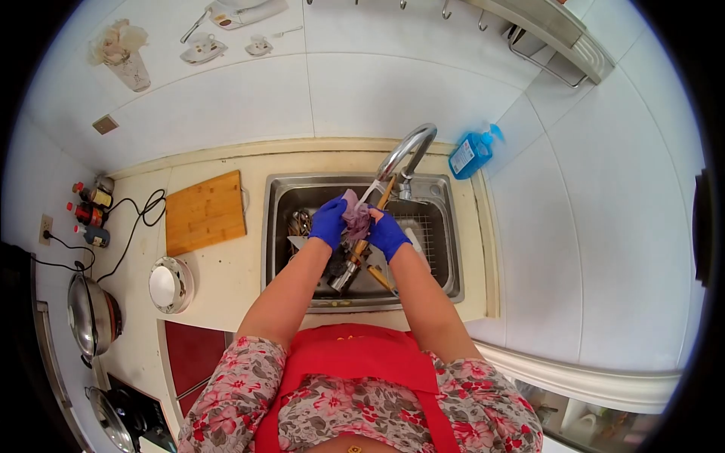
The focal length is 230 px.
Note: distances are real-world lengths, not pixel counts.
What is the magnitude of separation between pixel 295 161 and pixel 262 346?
0.59 metres

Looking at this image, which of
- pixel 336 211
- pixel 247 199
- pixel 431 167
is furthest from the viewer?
pixel 431 167

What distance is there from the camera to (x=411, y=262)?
0.43 metres

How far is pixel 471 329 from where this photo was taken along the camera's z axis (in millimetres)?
666

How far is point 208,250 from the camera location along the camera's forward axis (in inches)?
24.71

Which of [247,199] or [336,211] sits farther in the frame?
[247,199]

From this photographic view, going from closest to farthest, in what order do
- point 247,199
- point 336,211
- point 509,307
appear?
point 336,211 → point 509,307 → point 247,199

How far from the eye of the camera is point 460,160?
69.5 cm

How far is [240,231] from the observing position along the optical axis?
25.54 inches

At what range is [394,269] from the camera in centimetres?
45.5

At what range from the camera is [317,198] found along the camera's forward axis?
0.81 m

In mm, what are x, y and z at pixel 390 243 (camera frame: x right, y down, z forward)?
(71, 30, 471)

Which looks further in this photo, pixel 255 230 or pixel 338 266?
pixel 338 266

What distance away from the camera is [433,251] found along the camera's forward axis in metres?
0.78

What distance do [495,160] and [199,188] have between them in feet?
3.24

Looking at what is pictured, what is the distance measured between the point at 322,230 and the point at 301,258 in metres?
0.08

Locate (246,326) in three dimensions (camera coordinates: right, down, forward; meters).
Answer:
(-0.168, 0.151, 0.308)

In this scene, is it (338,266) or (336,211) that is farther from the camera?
(338,266)

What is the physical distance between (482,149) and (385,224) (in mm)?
452

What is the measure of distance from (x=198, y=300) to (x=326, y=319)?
1.426 ft

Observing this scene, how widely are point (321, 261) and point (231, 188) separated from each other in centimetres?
46.8

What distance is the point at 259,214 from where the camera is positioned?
0.67 metres

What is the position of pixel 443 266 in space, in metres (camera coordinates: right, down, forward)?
(0.287, 0.123, 0.728)
